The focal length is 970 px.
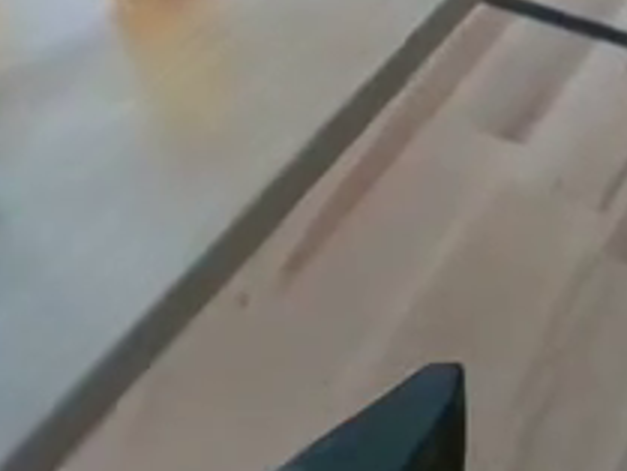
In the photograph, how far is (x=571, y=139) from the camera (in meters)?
0.425

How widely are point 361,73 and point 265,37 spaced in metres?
0.025

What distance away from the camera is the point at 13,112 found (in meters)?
0.211

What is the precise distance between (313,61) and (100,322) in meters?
0.079

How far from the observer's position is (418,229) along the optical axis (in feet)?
1.280

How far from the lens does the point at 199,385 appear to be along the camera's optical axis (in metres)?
0.345

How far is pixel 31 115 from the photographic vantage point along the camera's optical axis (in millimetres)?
210

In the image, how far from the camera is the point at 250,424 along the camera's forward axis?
332mm

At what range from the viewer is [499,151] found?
421mm

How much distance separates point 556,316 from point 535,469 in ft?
0.217

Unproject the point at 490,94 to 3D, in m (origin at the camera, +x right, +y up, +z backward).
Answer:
(0.083, 0.066, -0.451)

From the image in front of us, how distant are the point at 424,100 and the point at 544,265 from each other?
113 mm

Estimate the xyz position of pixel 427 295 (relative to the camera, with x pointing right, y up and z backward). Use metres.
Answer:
(0.043, -0.022, -0.365)

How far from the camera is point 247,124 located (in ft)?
0.671

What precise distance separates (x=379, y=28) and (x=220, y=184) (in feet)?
0.200

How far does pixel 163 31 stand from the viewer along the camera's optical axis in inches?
9.03

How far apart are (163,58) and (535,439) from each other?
0.579ft

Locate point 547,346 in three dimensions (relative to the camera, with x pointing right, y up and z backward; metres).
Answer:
(0.084, -0.040, -0.343)
